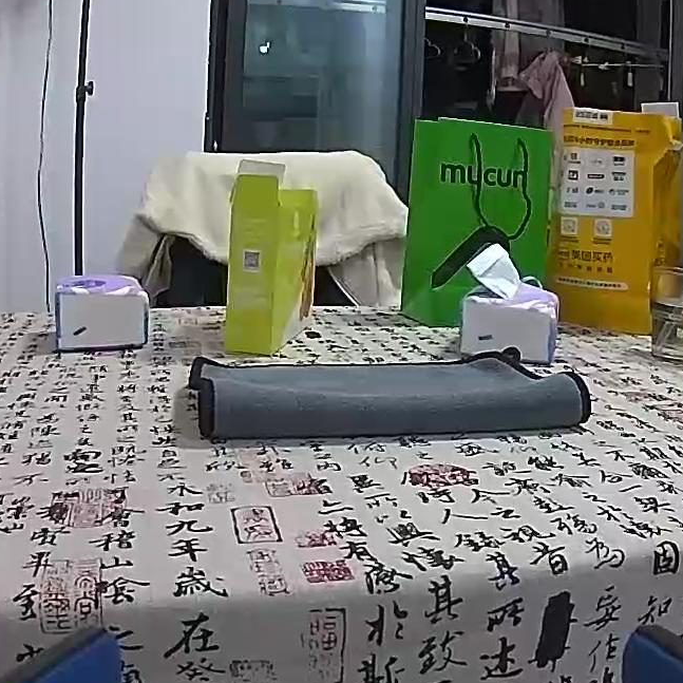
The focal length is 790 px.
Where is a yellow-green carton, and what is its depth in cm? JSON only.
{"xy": [274, 223], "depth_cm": 75.7}
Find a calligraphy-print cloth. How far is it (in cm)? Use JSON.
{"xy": [339, 619], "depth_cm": 35.7}
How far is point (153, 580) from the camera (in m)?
0.349
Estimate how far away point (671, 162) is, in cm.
100.9
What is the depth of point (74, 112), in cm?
189.6
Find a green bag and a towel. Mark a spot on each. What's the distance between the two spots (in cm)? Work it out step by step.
Green bag: pixel (480, 175), depth ≈ 97.1 cm
Towel: pixel (187, 194), depth ≈ 166.4 cm
Difference in the image plane ≈ 58.8 cm
Depth difference = 166.4 - 97.1 = 69.3 cm
Distance = √(difference in the image plane² + depth difference²) = √(58.8² + 69.3²) = 90.9 cm
